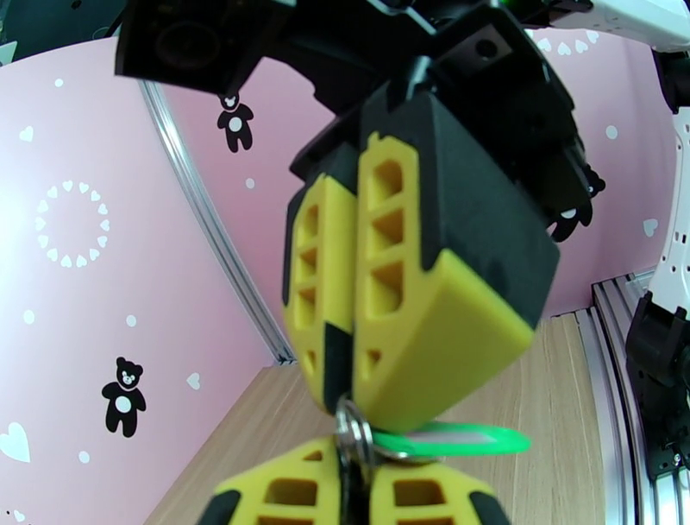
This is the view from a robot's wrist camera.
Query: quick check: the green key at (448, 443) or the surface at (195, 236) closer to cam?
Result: The green key at (448, 443).
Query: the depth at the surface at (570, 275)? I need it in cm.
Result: 56.2 cm.
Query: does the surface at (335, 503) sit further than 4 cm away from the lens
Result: Yep.
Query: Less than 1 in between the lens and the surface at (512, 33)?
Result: Nope.
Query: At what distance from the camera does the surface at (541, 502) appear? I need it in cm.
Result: 27.0 cm.
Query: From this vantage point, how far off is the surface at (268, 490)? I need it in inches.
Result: 2.5 in.
